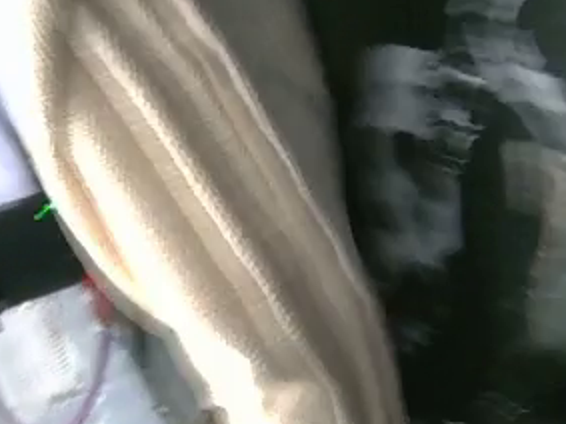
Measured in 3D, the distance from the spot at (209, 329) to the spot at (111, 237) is 0.023 m.
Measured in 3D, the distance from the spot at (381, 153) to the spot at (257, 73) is 0.027 m.
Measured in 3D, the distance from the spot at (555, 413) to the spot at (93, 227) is 0.082 m.
